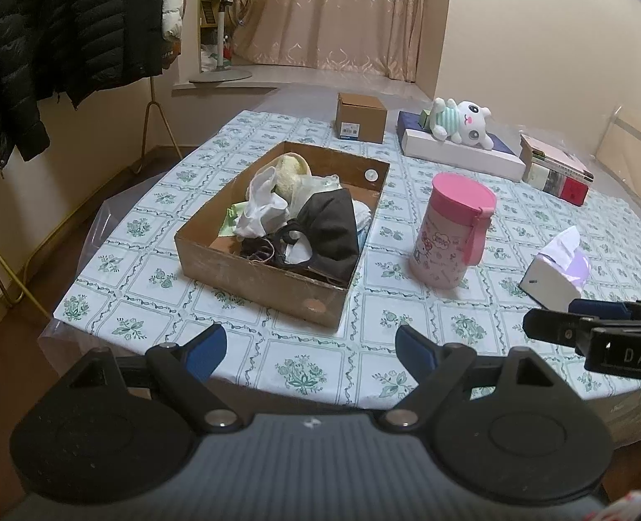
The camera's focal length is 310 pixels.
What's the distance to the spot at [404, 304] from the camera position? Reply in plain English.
In this image, the depth of the spot at [404, 304] is roughly 38.0 centimetres.
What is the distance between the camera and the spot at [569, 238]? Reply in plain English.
In camera coordinates, the spot at [569, 238] has a depth of 39.4 centimetres.
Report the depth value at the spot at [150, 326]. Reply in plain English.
Relative to the camera, the spot at [150, 326] sits at a depth of 31.5 centimetres.
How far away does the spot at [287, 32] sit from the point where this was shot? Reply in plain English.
Looking through the camera, the spot at [287, 32] is about 183.5 centimetres away.
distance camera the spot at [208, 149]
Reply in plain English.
The camera sees the spot at [208, 149] at a depth of 66.0 centimetres.
